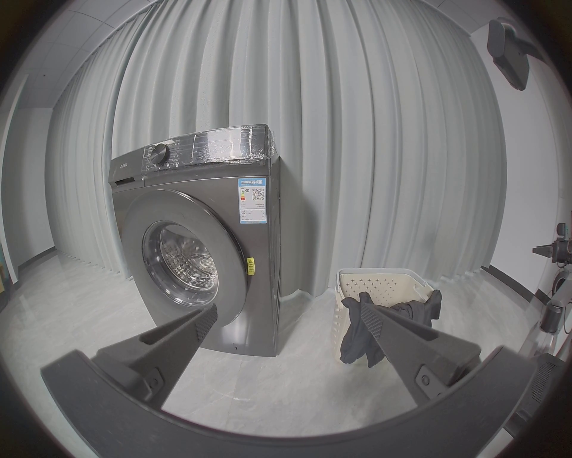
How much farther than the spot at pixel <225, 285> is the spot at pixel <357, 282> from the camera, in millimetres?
246 millimetres.

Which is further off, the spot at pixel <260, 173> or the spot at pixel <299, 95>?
The spot at pixel <299, 95>.

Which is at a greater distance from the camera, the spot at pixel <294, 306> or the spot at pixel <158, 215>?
The spot at pixel <294, 306>.

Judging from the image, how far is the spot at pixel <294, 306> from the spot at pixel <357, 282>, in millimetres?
426 millimetres.

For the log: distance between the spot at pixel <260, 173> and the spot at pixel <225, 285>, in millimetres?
305 millimetres.

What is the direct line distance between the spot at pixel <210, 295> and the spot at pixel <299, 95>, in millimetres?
1001 millimetres.

